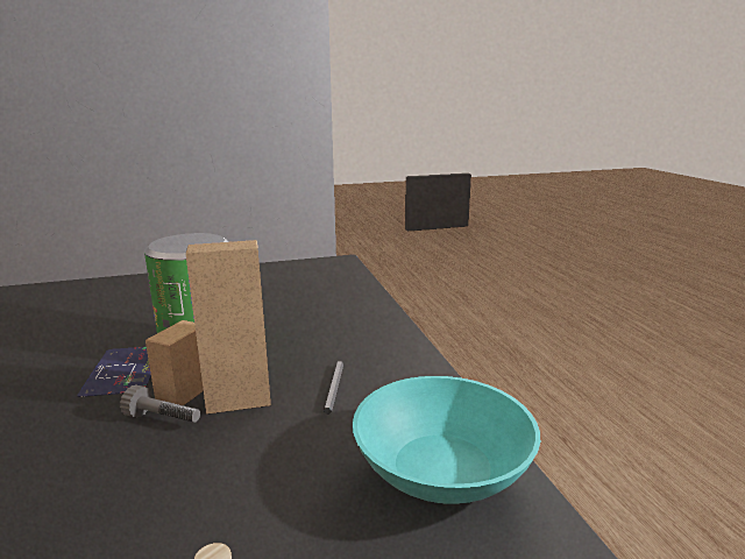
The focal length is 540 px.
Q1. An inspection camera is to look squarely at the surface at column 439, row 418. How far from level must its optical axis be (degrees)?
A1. 47°

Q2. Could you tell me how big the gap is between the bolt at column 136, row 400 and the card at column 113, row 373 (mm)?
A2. 25 millimeters

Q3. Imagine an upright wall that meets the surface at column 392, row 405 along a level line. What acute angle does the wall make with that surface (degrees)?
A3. 30°

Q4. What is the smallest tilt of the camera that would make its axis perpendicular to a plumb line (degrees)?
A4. 20°

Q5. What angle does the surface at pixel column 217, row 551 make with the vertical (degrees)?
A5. 90°

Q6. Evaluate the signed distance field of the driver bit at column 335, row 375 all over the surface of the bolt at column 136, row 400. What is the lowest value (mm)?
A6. 93 millimeters

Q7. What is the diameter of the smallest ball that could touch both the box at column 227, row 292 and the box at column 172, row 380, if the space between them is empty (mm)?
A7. 13 millimeters

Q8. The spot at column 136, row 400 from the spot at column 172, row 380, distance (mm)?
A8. 30 millimeters

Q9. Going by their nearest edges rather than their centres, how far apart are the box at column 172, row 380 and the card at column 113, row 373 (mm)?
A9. 24 millimeters

